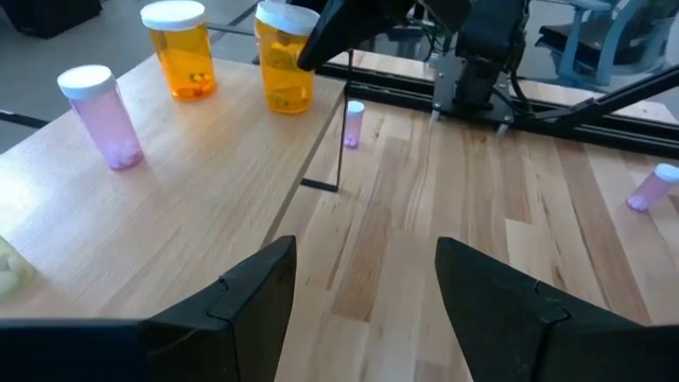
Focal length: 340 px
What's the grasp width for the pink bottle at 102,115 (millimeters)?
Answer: Close to 24 millimeters.
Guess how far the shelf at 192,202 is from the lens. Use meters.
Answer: Estimated at 0.210 meters.
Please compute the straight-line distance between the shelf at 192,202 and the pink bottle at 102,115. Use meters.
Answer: Roughly 0.071 meters.
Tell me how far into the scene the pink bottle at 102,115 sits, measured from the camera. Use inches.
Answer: 7.8 inches, roughly.
